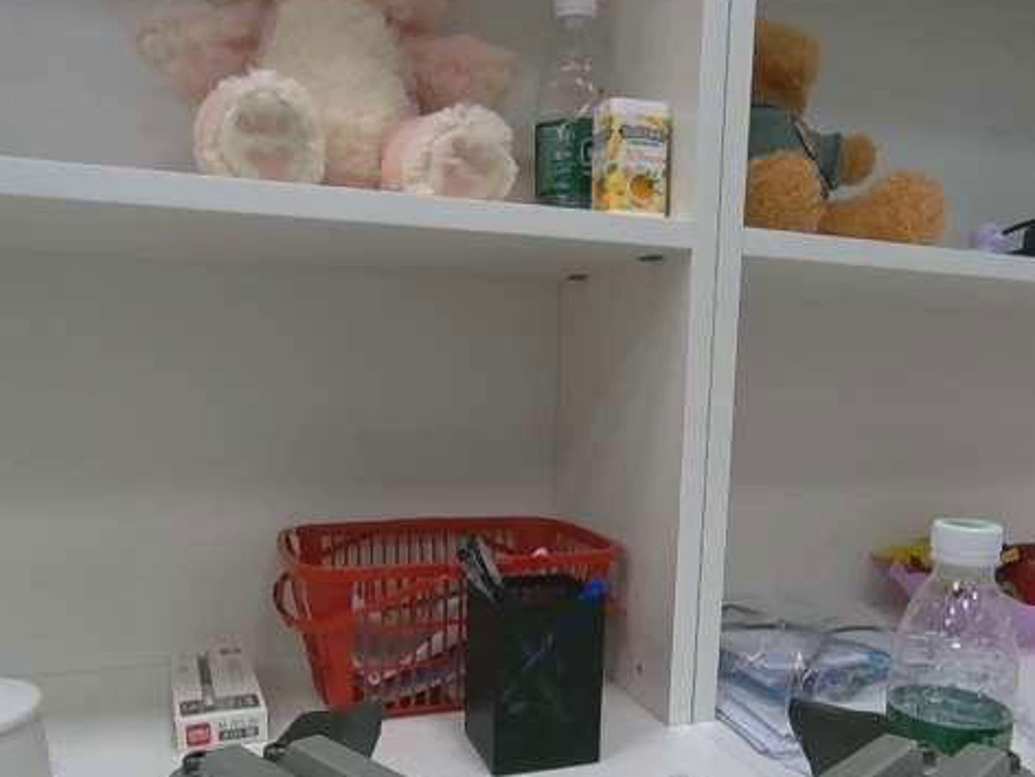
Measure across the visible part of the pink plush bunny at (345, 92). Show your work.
Real size ≈ 21.9 cm
Endpoints: (178, 92), (505, 92)
Size in pixels = 505 - 178 = 327 px
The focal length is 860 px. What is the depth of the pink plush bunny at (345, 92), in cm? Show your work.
Distance from the camera = focal length × real size / size in pixels = 860 × 21.9 / 327 = 57.6 cm
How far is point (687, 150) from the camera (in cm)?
56.0
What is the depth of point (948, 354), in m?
0.95
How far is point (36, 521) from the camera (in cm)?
66.3
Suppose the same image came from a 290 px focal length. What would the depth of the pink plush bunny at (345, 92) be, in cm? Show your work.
Distance from the camera = focal length × real size / size in pixels = 290 × 21.9 / 327 = 19.4 cm
